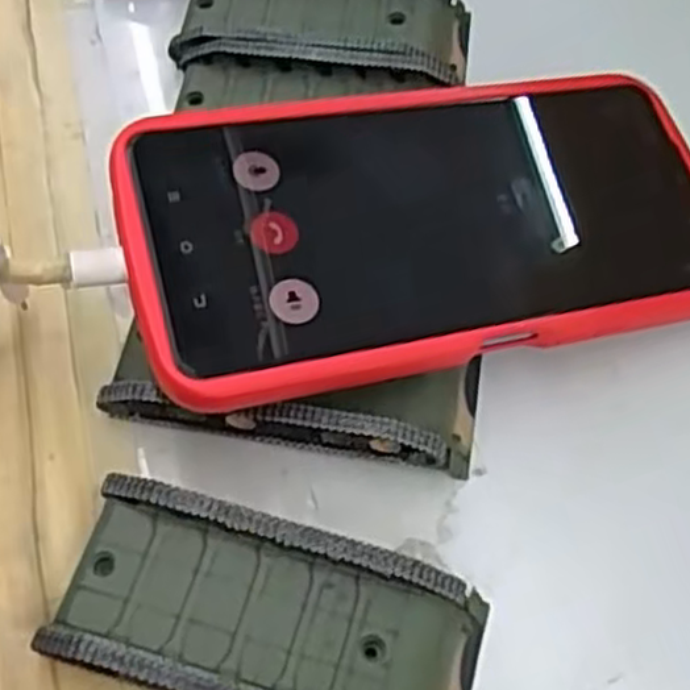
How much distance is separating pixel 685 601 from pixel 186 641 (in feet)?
0.409

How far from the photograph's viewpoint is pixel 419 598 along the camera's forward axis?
220 mm

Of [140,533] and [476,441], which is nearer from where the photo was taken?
[140,533]

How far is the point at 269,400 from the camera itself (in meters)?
0.228

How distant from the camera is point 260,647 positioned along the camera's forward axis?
21.5cm

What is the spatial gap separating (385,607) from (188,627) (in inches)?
1.78

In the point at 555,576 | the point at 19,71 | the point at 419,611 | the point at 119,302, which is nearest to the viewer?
the point at 419,611

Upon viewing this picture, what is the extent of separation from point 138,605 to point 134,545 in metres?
0.014

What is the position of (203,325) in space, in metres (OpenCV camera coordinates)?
(-0.034, -0.005, 0.225)

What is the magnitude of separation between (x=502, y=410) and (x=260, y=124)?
0.103 metres

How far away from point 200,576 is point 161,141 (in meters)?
0.112

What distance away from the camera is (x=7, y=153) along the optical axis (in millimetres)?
293

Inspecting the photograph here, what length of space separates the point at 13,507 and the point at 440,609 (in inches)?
4.24

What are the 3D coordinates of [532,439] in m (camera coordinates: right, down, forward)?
(0.052, 0.026, 0.257)

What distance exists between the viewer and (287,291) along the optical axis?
233mm

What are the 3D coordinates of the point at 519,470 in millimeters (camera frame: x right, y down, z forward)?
(47, 34, 253)

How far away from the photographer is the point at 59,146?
300mm

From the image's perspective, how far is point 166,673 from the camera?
206 mm

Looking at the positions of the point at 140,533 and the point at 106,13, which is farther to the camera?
the point at 106,13

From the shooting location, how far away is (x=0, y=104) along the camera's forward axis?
11.95 inches

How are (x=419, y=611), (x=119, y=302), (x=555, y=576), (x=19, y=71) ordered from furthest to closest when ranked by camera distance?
(x=19, y=71) > (x=119, y=302) > (x=555, y=576) > (x=419, y=611)

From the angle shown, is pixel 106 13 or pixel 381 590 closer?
pixel 381 590

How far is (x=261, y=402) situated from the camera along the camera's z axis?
0.226 metres
